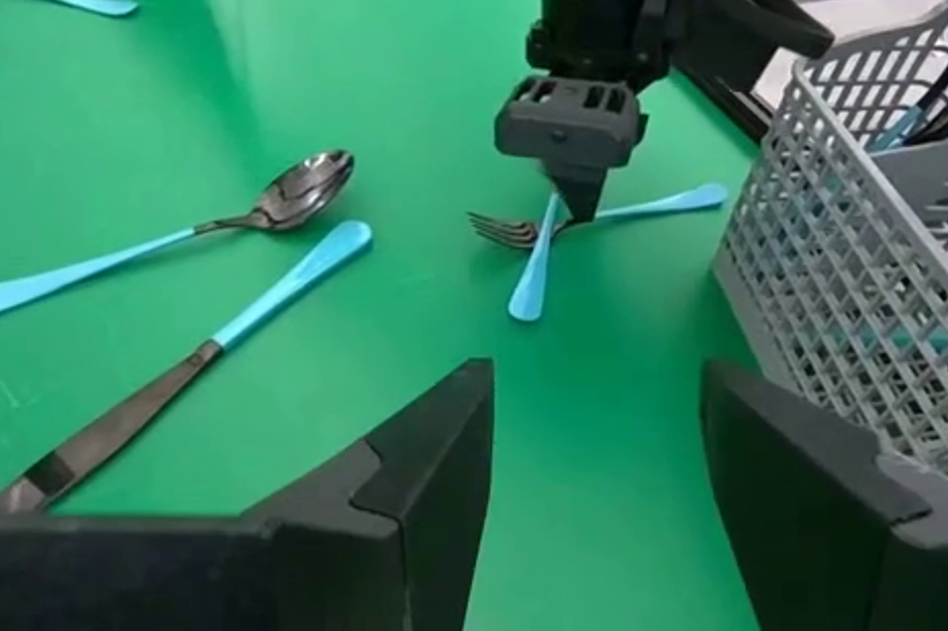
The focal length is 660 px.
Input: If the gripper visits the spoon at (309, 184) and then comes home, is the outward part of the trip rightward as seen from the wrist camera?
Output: no
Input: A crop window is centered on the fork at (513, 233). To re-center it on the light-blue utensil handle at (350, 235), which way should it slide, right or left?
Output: left
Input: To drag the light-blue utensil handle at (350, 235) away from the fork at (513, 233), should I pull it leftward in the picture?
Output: yes
